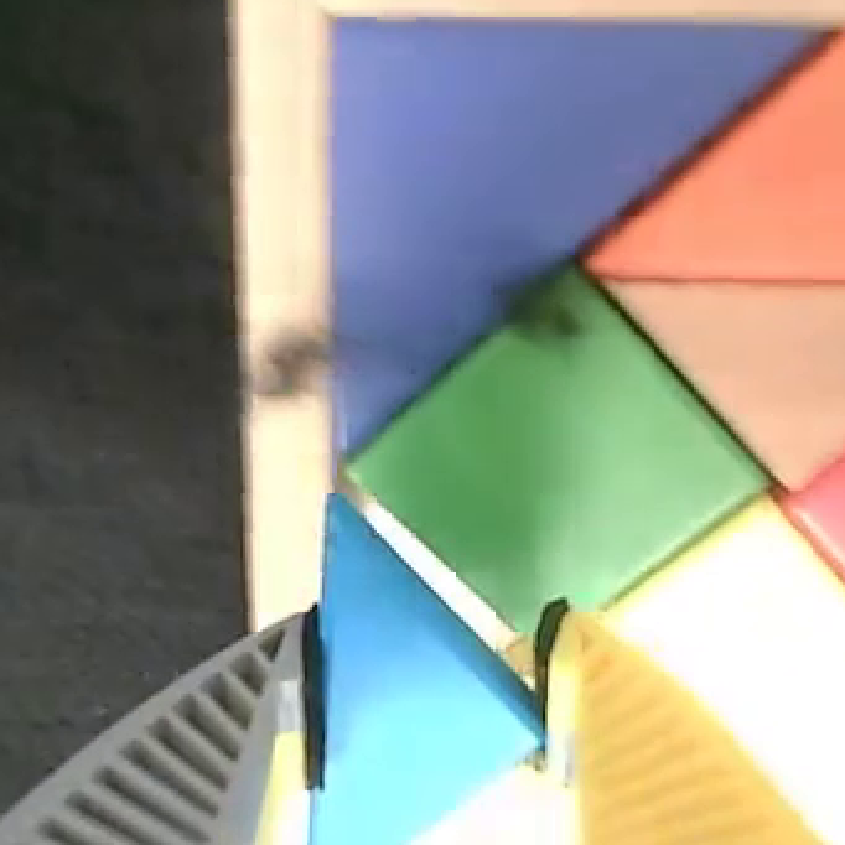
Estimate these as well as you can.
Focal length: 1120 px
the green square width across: 35 millimetres.
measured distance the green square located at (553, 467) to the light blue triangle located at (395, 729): 35 millimetres.
